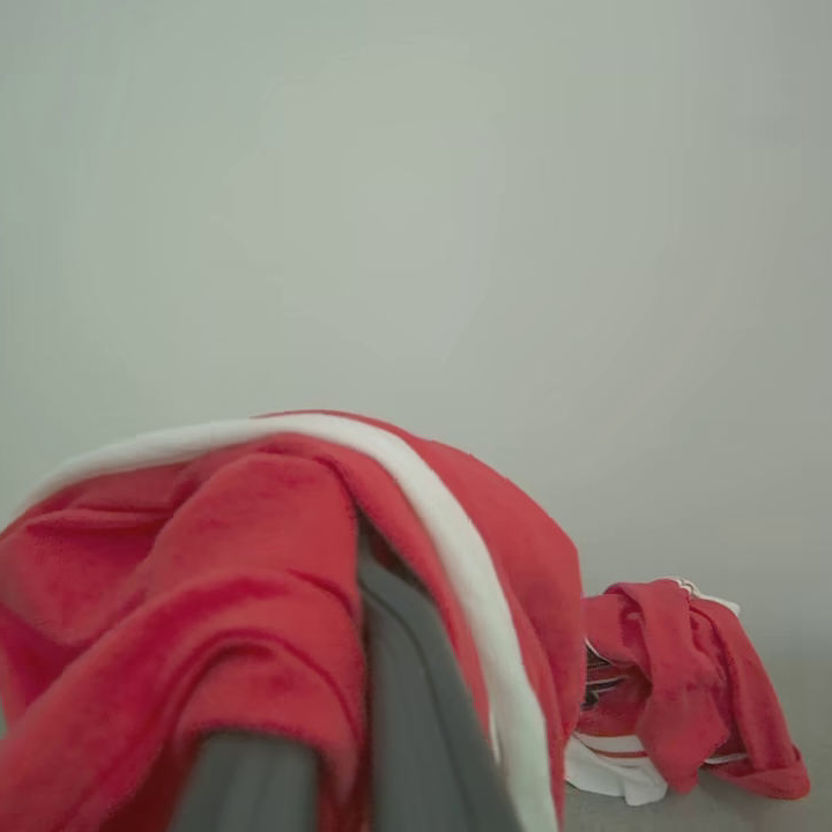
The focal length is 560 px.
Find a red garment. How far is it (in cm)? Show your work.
Pixel: (695, 700)
Endpoints: (690, 789), (702, 599)
Span in pixels = sqrt((702 - 690)^2 + (789 - 599)^2) = 190 px
True span: about 10.8 cm
Distance from the camera = focal length * true span / span in pixels = 560 * 10.8 / 190 = 31.8 cm
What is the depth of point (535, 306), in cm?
63.8
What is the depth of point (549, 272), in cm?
62.8
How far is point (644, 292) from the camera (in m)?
0.638
